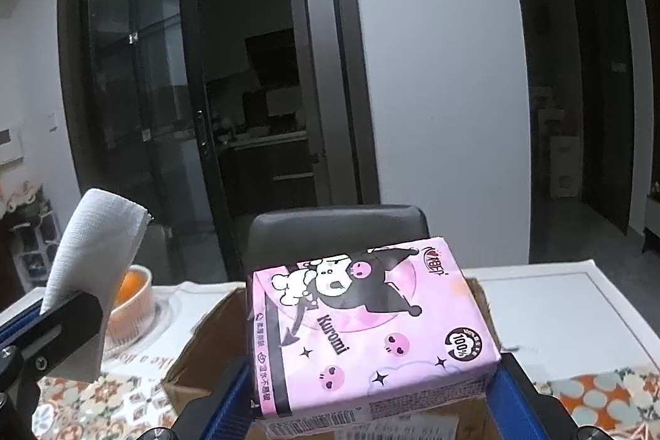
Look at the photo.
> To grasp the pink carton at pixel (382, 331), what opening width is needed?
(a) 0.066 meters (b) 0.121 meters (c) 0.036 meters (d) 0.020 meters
a
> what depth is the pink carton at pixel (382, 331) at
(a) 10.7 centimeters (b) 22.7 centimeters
a
